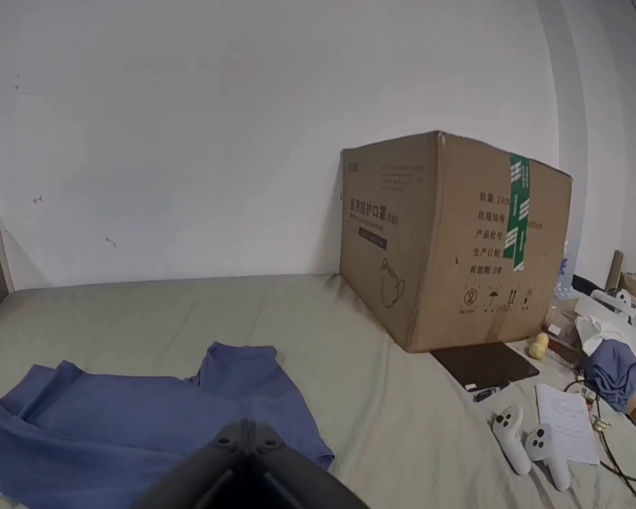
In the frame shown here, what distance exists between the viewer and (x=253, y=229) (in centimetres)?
110.6

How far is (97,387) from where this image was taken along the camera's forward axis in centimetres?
41.3

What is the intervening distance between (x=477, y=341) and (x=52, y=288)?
1.55 meters

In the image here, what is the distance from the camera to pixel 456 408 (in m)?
0.48

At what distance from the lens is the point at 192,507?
0.159 feet

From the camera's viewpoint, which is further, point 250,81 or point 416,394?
point 250,81

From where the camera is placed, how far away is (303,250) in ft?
3.86

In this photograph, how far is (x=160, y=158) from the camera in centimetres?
95.5

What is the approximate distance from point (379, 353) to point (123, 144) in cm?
109.2

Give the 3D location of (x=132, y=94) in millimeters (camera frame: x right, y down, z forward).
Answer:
(-635, -630, 863)

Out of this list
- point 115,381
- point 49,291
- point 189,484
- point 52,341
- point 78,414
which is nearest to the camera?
point 189,484

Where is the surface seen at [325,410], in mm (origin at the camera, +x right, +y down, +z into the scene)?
(22, 258, 457)

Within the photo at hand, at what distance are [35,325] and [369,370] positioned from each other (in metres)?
0.95

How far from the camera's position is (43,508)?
15.5cm

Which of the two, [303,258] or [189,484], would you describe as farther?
[303,258]

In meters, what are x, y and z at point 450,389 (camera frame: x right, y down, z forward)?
(0.281, 0.256, 0.535)

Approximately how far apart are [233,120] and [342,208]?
0.53 m

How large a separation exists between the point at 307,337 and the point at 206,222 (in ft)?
2.02

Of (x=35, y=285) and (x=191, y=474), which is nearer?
(x=191, y=474)

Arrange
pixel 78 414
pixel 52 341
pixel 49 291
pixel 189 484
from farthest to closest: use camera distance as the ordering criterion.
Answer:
pixel 49 291 > pixel 52 341 > pixel 78 414 > pixel 189 484

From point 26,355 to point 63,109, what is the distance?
37.52 inches

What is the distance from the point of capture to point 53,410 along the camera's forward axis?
325 mm

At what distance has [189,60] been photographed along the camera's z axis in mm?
888
